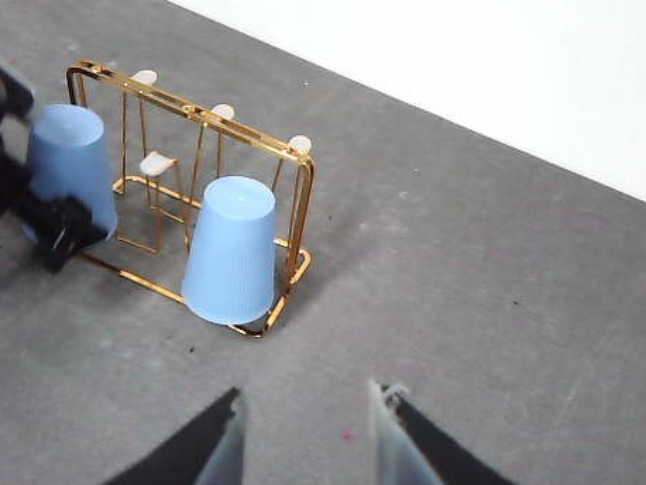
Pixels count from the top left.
(1) What's the lateral misalignment of the pale blue ribbed plastic cup at <229, 281> relative to the jaws?
Solution: 7.4cm to the left
(2) How far in the gripper's pointing direction does the pale blue ribbed plastic cup at <229, 281> lie beyond the fingertips?
Solution: about 37.5cm
